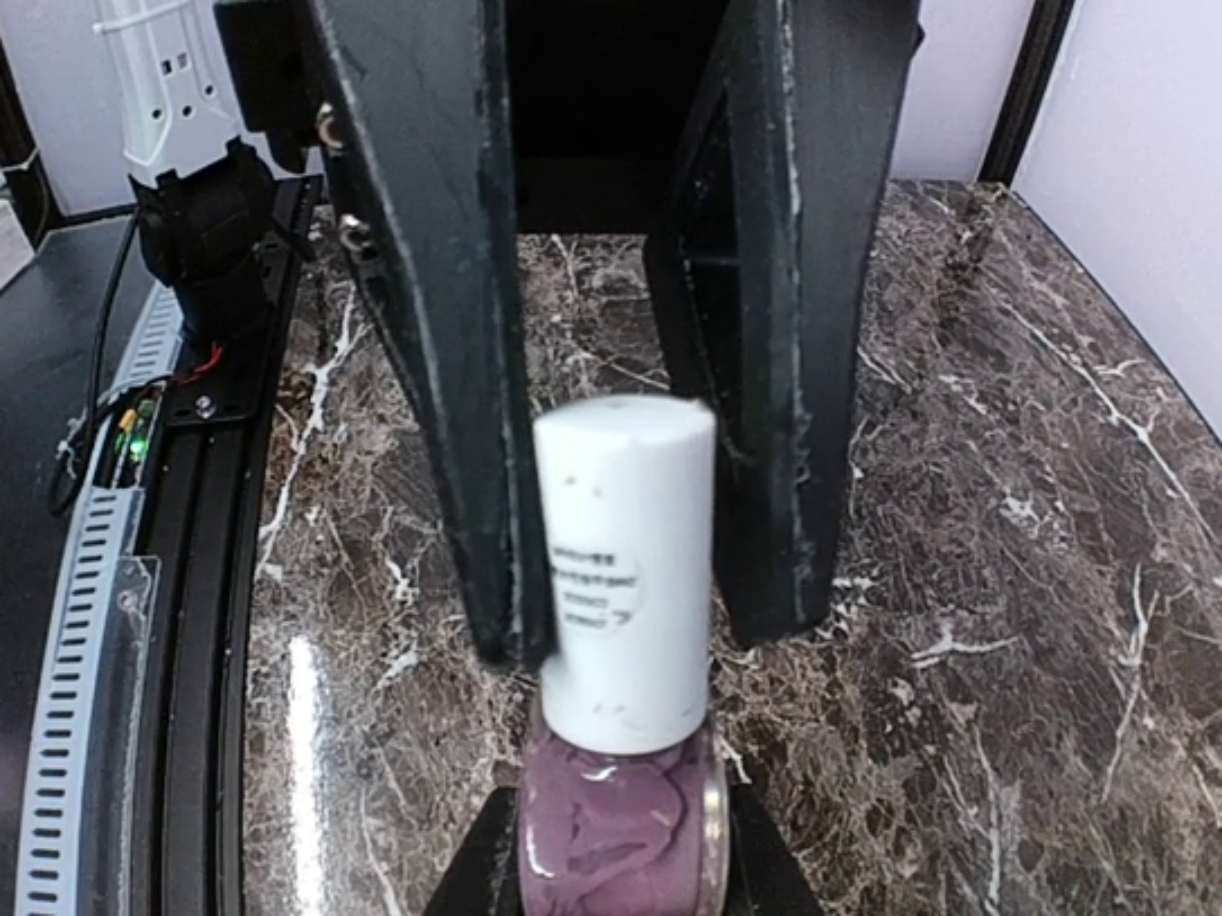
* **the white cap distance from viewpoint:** 6 cm
